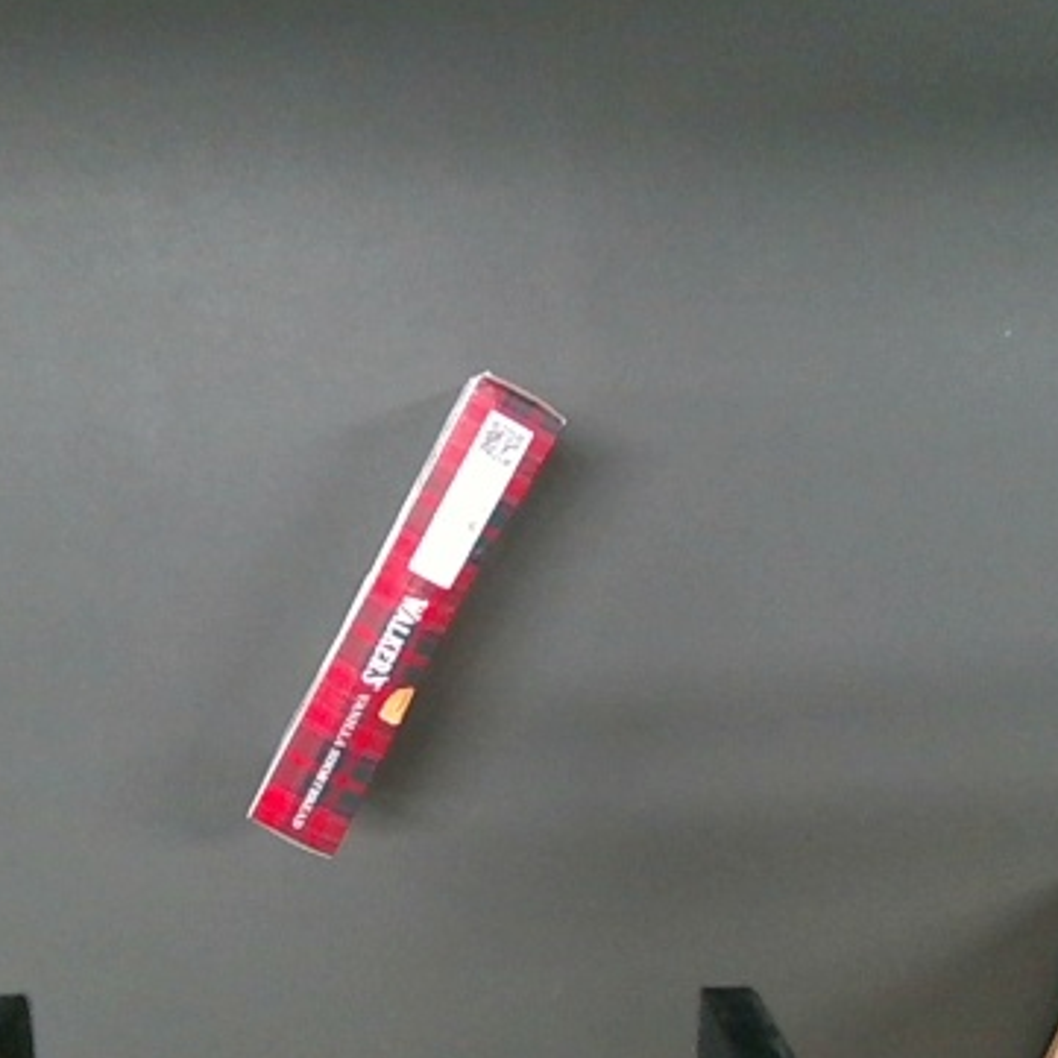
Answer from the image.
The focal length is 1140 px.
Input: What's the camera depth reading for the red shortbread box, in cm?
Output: Around 45.8 centimetres
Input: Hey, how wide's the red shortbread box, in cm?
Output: Around 4.0 centimetres
